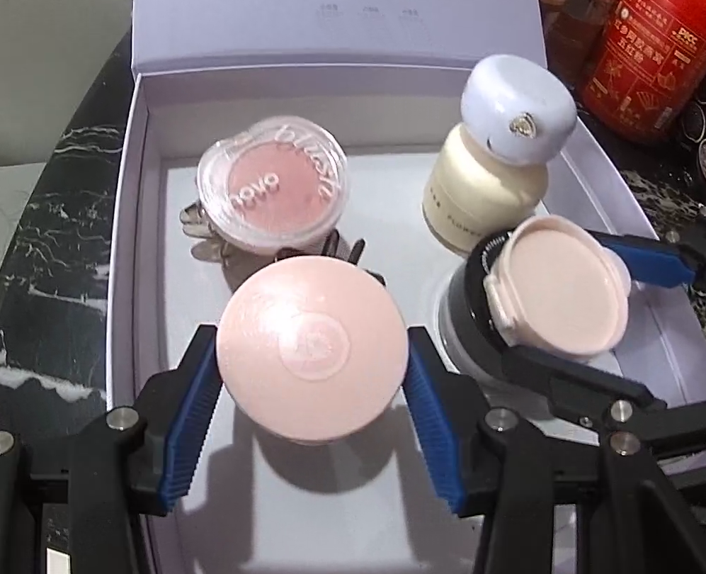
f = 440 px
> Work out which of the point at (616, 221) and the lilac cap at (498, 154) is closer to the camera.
The lilac cap at (498, 154).
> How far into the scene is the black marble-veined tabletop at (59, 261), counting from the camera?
Approximately 17.1 centimetres.
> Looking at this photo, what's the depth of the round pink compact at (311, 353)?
Approximately 10.9 centimetres.
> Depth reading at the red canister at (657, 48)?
Approximately 23.3 centimetres.
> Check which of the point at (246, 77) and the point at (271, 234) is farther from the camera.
The point at (246, 77).
